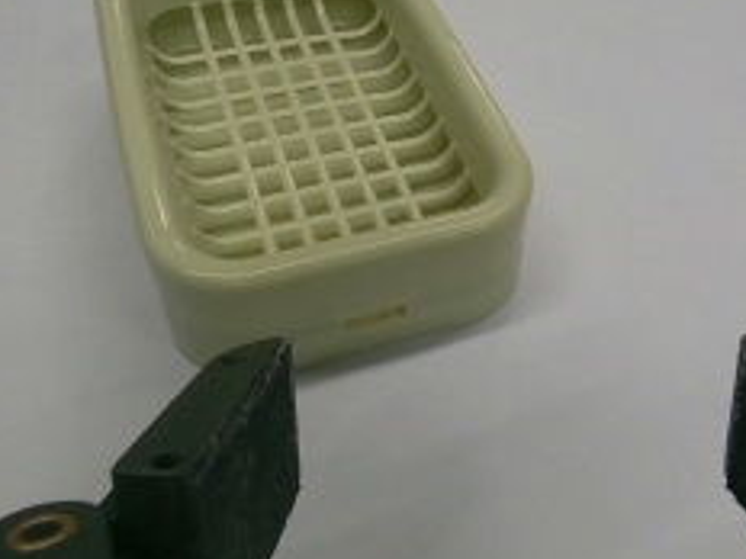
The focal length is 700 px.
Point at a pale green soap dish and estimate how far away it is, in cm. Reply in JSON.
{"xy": [323, 159], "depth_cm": 17.2}
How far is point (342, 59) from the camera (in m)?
0.194
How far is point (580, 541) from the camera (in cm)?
14.3
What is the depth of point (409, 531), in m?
0.141
